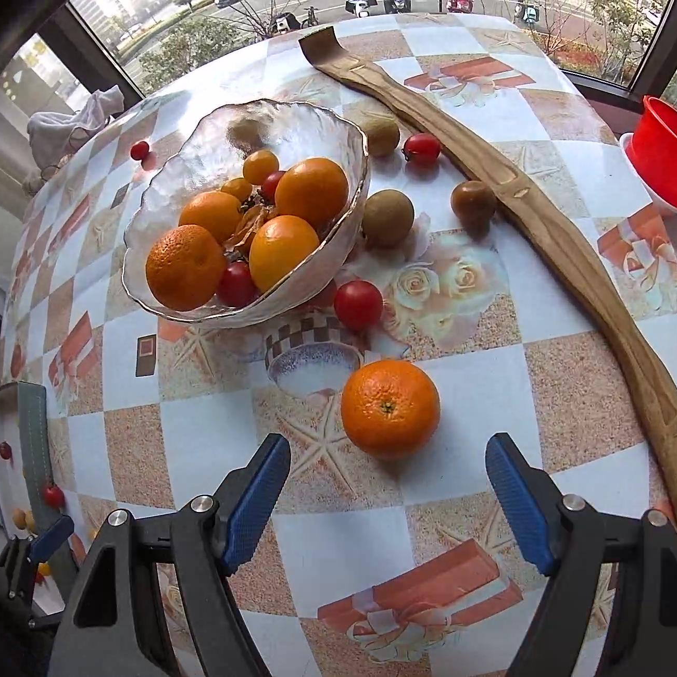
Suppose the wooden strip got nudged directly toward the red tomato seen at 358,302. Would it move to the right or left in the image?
left
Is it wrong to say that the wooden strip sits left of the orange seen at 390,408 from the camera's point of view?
yes
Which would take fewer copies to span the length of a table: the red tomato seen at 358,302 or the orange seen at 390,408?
the orange
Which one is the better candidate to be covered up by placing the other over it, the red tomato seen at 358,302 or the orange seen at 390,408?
the red tomato
